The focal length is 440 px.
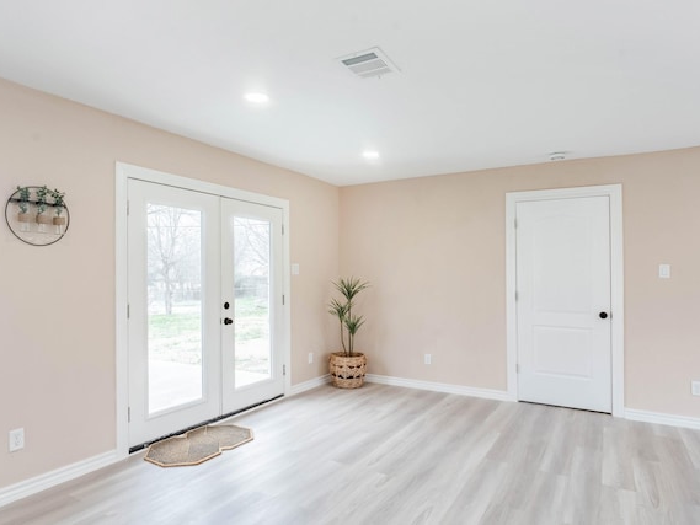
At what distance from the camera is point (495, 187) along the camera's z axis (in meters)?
4.75

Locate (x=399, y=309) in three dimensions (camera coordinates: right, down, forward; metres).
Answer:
(0.58, 0.56, 5.27)

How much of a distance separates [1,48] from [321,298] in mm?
3753

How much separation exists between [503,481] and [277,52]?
2.88m

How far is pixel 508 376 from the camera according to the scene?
4640 mm

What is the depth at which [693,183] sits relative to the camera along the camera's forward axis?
12.9ft

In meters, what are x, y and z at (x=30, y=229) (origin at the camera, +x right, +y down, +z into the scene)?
(-1.93, -0.20, 2.61)

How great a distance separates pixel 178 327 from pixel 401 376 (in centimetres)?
276

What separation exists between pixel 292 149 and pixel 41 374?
8.38 ft

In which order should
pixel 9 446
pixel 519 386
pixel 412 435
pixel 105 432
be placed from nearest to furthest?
pixel 9 446 < pixel 105 432 < pixel 412 435 < pixel 519 386

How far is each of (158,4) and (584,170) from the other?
3.99m

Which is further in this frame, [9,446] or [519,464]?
[519,464]

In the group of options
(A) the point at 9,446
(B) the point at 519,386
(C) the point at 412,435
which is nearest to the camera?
(A) the point at 9,446

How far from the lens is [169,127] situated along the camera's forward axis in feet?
11.0

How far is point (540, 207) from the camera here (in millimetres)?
4543

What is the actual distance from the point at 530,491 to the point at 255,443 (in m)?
1.98

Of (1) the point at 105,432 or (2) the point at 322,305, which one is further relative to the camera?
(2) the point at 322,305

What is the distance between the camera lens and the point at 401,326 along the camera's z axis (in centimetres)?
525

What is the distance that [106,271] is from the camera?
302cm

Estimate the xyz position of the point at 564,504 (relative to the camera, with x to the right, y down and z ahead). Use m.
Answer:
(1.23, 1.40, 2.57)

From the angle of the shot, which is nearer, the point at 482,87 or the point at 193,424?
the point at 482,87

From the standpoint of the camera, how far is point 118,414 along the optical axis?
10.1 feet

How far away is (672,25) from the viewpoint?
78.8 inches
